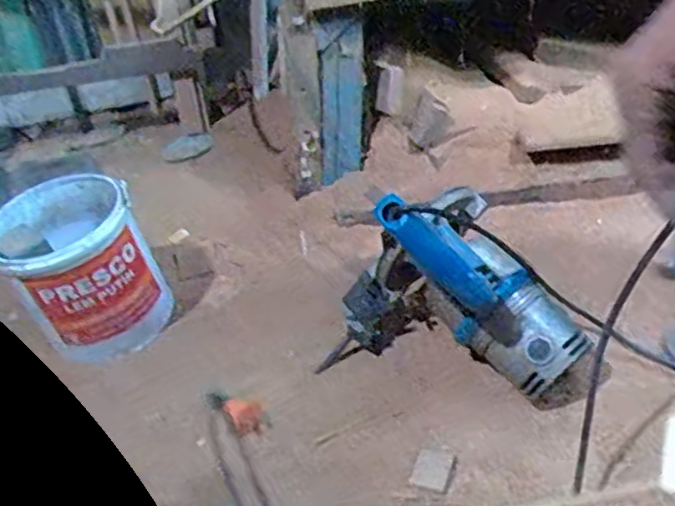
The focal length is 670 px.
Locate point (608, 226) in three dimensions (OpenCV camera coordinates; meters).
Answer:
(0.391, -0.038, 0.958)

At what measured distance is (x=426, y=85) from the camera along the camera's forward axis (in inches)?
38.50

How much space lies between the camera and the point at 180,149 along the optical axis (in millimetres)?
1367

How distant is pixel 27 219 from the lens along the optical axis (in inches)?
35.17

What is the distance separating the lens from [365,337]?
82.0cm

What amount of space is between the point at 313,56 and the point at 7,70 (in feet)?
2.603

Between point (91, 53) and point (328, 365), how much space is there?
86.2 centimetres

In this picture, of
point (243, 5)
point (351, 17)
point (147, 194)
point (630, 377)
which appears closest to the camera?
point (630, 377)

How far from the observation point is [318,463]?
2.340 feet

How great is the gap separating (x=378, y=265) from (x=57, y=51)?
92.5 cm

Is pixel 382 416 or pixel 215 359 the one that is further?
pixel 215 359

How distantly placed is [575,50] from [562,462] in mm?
585

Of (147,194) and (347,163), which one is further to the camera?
(147,194)

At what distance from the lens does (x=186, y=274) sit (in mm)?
1030

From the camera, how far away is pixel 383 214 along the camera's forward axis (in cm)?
62.8

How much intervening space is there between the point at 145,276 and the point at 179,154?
1.699 ft

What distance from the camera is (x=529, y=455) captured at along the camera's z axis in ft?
2.247

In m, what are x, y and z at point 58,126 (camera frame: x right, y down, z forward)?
(-0.642, -0.292, 1.560)

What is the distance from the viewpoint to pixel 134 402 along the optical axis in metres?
0.847

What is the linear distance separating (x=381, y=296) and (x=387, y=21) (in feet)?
1.218

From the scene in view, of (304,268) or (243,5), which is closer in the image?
(304,268)

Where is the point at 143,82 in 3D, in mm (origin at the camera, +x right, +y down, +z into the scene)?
(-426, -375, 1484)

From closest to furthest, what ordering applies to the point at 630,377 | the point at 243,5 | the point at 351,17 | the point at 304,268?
the point at 630,377
the point at 351,17
the point at 304,268
the point at 243,5
